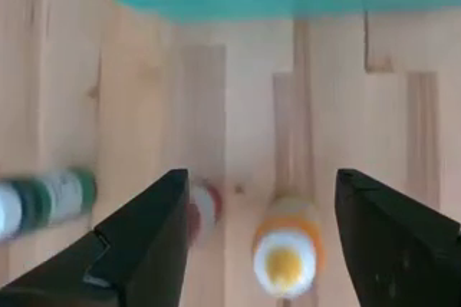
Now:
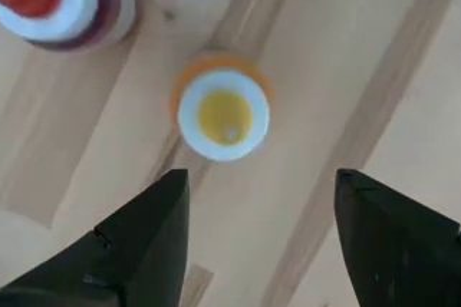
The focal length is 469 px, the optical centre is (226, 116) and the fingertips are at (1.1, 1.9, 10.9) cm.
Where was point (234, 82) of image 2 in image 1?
[292, 241]
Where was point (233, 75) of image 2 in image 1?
[290, 235]
